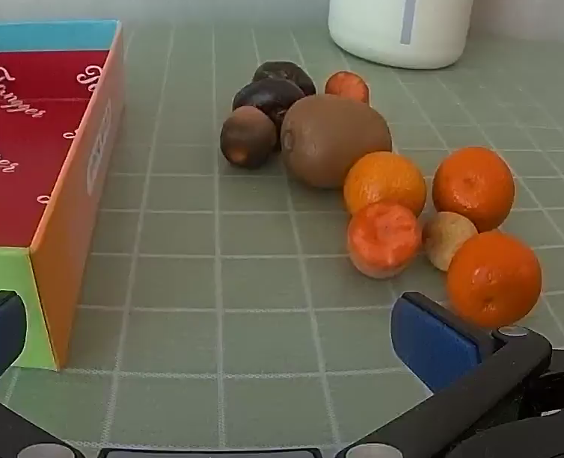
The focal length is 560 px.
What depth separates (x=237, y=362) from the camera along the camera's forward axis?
19.7 centimetres

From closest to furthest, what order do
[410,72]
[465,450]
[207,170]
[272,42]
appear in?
[465,450], [207,170], [410,72], [272,42]

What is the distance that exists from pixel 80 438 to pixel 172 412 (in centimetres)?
3.1

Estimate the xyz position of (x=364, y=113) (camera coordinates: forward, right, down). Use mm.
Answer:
(279, 43, -58)

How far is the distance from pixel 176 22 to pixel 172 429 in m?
0.459

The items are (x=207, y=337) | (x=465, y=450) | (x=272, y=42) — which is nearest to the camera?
(x=465, y=450)

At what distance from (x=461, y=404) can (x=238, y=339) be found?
0.451 ft

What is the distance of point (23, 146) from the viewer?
29.9cm

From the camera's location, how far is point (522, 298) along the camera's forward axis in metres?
0.204

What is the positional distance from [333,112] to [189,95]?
14.1 cm

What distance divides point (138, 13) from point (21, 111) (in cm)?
23.9

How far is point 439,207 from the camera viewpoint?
264mm

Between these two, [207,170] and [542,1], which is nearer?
[207,170]

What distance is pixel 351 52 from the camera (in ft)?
1.503

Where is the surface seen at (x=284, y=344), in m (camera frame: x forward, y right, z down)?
(0.206, 0.002, 0.043)

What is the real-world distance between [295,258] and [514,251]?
0.311 feet

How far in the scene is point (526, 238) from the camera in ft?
0.888

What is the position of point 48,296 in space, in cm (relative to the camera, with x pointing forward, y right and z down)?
(16.6, -7.3, 2.3)

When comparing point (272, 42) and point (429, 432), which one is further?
point (272, 42)

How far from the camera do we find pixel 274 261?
244mm

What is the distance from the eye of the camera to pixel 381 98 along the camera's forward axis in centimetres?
39.3

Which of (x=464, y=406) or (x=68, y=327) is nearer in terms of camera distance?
(x=464, y=406)

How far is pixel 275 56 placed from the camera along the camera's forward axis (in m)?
0.448
